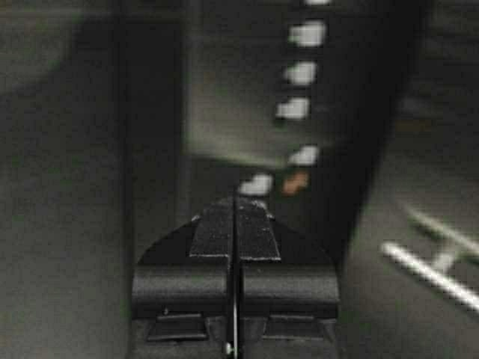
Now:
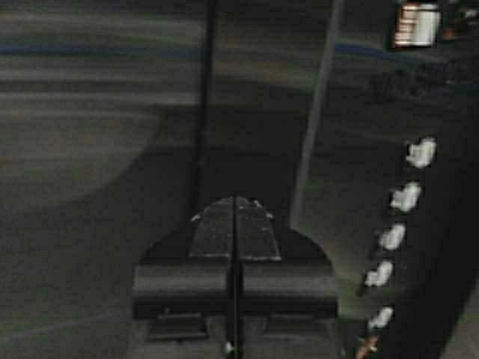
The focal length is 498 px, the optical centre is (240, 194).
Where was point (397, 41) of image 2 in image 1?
out of view
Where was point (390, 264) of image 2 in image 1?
[305, 99]
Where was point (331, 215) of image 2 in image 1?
[228, 38]
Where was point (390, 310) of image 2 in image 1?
[313, 149]
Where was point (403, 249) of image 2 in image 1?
[316, 88]
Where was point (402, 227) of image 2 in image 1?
[311, 65]
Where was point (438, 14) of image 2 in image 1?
out of view
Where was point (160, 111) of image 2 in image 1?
out of view
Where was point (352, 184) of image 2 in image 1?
[244, 9]
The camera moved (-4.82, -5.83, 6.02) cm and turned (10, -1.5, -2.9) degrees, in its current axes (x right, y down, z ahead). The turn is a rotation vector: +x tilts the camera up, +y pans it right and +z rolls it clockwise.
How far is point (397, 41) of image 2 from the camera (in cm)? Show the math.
In image 1: out of view, so can't triangulate
Estimated depth: about 24.6 cm
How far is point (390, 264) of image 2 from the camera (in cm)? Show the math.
In image 1: (305, 99)
Lens distortion: small
Corrected for the turn = (305, 99) rotated by (-10, 1.5, 2.9) degrees = (320, 190)
Shift in y = 190 - 264 = -74 px
Pixels from centre = 190 - 194 = -4 px
Depth = (focal length * move down - pixels from centre * move ahead) / shift = (498 * (-5.83) - (-4) * 6.02) / (-74) = (-2903.34 - (-24.08)) / (-74) = -2879.26 / (-74) = 38.9 cm
